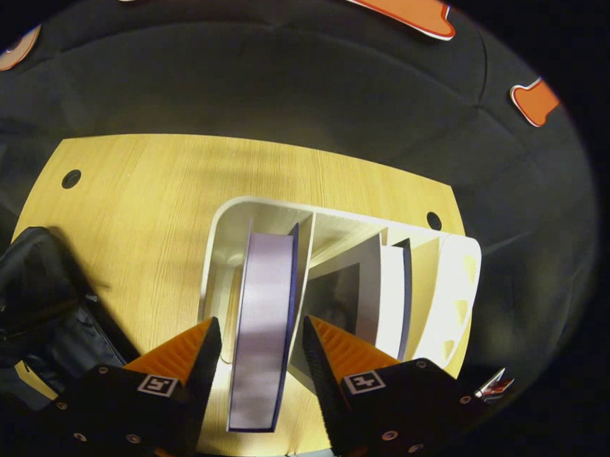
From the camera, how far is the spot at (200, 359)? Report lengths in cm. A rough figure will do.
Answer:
8 cm.
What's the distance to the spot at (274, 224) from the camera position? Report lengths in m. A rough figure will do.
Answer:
0.23 m.
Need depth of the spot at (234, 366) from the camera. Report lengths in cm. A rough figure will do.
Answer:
10 cm.
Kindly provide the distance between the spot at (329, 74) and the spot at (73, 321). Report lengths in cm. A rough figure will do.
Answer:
54 cm.
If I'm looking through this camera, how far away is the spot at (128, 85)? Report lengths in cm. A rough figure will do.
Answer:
21 cm.
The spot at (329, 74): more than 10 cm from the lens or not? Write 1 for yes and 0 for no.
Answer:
1
